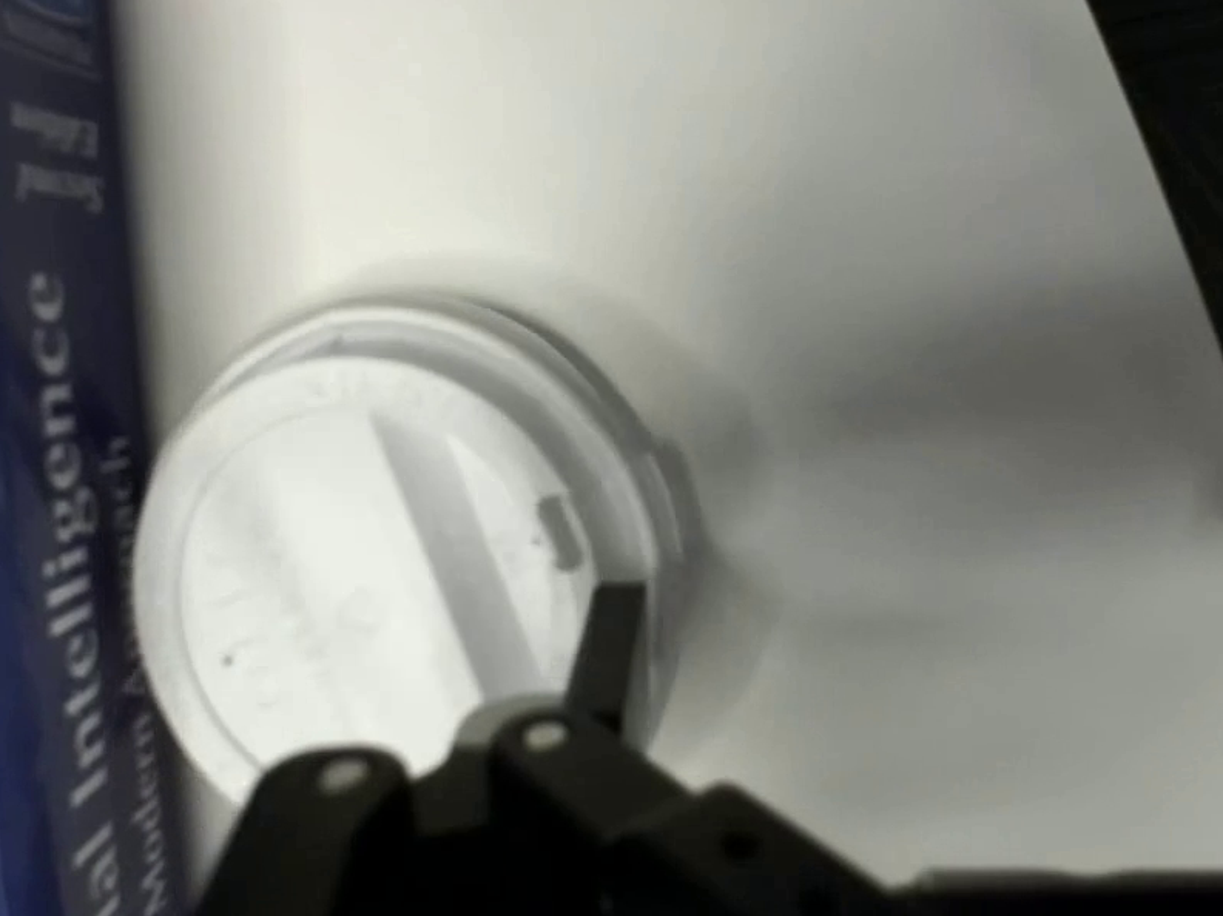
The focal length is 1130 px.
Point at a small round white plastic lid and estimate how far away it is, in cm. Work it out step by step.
Location: (406, 488)
Edges: (137, 622), (650, 445)
Size in the image = √((650 − 137)² + (622 − 445)²) = 543 px
Actual size ≈ 8.1 cm
Depth = focal length × actual size / size in the image = 1130 × 8.1 / 543 = 16.9 cm
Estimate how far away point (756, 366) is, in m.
0.19
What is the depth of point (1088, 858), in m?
0.21
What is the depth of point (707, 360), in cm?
18.9
